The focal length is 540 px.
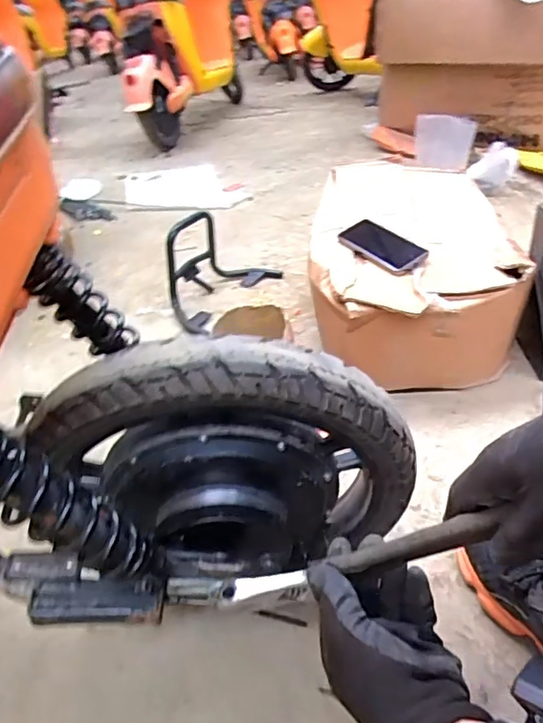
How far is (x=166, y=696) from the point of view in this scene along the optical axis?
559 mm

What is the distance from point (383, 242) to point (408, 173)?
220 mm

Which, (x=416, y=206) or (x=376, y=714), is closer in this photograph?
(x=376, y=714)

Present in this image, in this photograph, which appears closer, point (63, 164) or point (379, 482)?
point (379, 482)

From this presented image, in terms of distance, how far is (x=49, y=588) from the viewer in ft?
1.445

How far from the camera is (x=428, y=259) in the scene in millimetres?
919

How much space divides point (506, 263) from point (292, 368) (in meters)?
0.650

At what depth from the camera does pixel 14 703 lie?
0.566 m

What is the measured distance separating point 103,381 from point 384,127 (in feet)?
7.596

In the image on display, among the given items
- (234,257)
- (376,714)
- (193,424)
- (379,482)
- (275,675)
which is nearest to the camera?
(376,714)

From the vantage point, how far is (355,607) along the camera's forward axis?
1.162 feet

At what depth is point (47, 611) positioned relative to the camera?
0.430m

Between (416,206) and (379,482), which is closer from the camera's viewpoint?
(379,482)

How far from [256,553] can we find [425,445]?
42.8cm

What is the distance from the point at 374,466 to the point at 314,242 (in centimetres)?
60.7

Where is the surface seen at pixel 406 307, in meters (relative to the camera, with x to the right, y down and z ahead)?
(0.204, -0.082, 0.814)

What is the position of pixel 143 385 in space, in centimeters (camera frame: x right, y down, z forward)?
(-9.5, 1.8, 40.1)

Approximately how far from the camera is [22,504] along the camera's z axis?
347mm

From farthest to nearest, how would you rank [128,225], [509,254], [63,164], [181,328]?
[63,164]
[128,225]
[181,328]
[509,254]

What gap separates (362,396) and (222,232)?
1340 millimetres

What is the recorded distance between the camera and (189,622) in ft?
2.030

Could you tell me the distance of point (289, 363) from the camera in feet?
1.358

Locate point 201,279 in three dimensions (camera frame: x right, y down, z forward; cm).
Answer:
(-17.5, -20.6, 134.9)
